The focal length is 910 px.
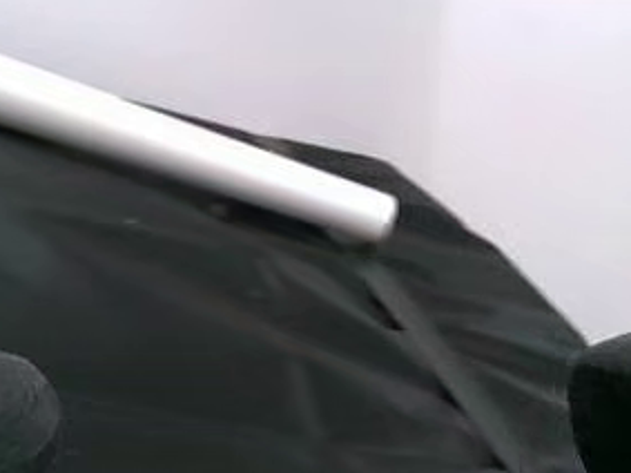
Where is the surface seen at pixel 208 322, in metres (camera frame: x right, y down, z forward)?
(-0.041, 0.033, 0.340)

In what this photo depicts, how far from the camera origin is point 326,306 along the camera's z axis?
399 mm

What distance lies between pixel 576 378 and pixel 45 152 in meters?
0.37

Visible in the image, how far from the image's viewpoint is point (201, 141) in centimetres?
44.1

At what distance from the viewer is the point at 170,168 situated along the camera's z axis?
0.44 m

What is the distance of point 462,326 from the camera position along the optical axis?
44.4 cm

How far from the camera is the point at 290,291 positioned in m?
0.40

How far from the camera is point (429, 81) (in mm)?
617

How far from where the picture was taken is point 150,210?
41.5 cm

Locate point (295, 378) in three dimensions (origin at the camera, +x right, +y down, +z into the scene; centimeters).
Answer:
(-0.8, 5.2, 33.2)

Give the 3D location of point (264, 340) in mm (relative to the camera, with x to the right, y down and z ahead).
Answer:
(-20, 40, 347)

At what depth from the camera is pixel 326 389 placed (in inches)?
13.19

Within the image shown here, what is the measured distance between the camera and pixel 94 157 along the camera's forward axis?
0.44m
